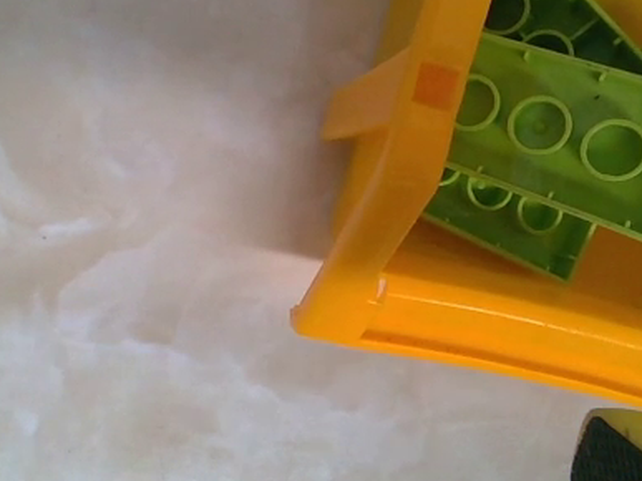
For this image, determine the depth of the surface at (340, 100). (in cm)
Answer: 16.9 cm, roughly.
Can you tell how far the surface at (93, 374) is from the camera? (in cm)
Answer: Looks like 18.0 cm.
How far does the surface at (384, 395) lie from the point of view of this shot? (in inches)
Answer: It's about 7.8 in away.
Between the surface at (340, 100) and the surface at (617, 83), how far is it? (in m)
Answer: roughly 0.063 m
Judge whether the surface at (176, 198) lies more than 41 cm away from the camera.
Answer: No
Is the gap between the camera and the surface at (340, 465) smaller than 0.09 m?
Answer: No
